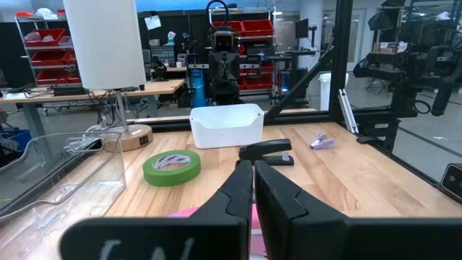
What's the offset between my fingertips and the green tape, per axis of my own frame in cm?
15.6 cm to the left, 18.0 cm down and 29.7 cm forward.
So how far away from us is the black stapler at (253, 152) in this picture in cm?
Close to 52.1 cm.
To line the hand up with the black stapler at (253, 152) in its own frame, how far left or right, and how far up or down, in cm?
It's 3.3 cm to the right and 16.5 cm down.
